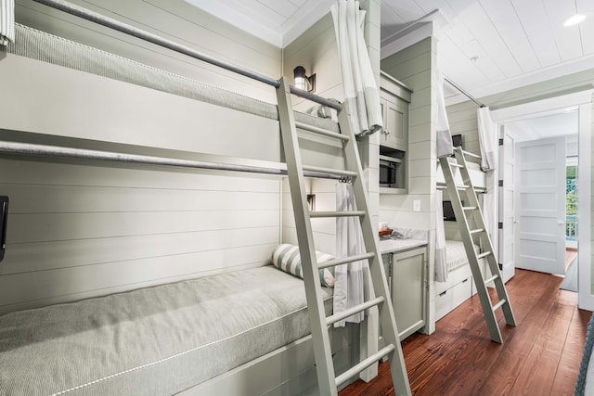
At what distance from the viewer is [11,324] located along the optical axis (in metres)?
1.22

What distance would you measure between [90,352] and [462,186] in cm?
325

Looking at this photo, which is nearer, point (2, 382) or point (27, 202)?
point (2, 382)

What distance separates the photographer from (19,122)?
703 mm

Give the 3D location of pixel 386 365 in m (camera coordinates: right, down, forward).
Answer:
(0.67, 1.25, 1.85)

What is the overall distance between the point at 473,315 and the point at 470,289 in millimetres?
612

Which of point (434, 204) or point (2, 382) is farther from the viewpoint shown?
point (434, 204)

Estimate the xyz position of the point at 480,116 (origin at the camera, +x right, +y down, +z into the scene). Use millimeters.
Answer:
(2481, -1105, 3379)

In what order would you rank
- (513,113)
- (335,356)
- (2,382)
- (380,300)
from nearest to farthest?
(2,382) < (380,300) < (335,356) < (513,113)

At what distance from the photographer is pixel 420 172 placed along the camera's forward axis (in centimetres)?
244

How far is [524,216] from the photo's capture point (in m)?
4.46

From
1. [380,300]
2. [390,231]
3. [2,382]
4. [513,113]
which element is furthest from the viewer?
[513,113]

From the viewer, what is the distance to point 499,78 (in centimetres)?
331

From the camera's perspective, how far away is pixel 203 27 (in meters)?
2.15

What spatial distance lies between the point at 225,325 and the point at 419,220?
2.01m

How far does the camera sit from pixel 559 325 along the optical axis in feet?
7.93

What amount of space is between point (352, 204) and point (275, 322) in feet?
2.78

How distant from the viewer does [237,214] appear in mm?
2297

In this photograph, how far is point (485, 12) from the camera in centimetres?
221

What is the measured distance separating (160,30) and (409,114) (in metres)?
2.33

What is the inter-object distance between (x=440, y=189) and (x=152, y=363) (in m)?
2.58

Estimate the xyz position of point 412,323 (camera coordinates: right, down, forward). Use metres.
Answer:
(1.00, 1.08, 2.15)

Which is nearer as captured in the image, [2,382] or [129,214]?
[2,382]
